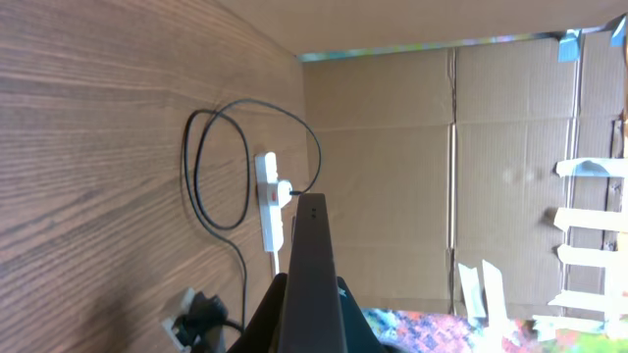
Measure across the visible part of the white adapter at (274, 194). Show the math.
Real span ~ 21.1 cm
Edge pixels: (271, 152), (280, 248)
Span in the image = sqrt((280 - 271)**2 + (248 - 152)**2) = 96 px
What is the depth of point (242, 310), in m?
0.57
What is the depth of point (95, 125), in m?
0.29
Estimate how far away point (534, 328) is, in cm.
95.1
